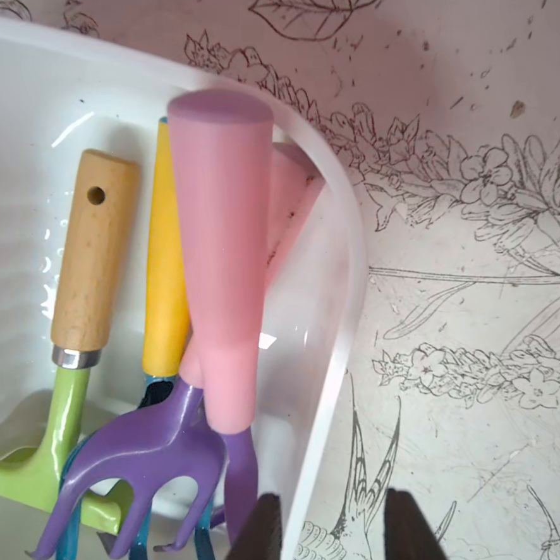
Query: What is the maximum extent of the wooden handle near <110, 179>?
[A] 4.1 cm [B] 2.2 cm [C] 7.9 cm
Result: C
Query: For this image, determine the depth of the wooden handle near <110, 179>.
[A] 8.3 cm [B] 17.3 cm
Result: B
